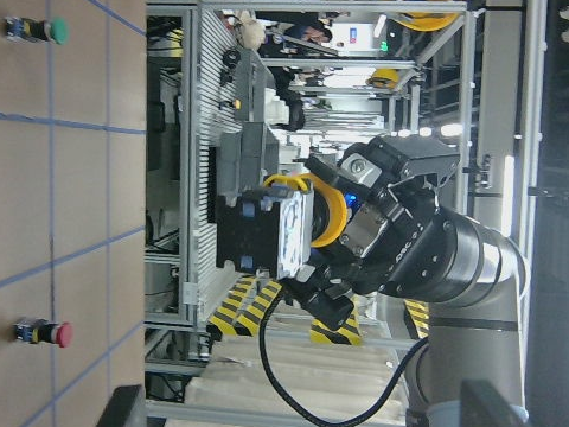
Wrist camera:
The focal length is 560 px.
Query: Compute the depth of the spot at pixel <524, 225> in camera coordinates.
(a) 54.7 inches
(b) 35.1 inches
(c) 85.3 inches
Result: a
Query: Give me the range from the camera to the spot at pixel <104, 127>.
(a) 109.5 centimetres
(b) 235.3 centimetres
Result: a
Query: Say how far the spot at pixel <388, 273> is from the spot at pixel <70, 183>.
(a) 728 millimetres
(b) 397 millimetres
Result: a
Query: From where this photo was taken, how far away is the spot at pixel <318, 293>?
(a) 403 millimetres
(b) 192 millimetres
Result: a
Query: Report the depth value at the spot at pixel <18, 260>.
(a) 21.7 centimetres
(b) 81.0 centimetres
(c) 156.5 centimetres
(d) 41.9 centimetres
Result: b
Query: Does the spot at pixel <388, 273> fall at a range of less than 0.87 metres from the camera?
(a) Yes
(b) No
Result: a
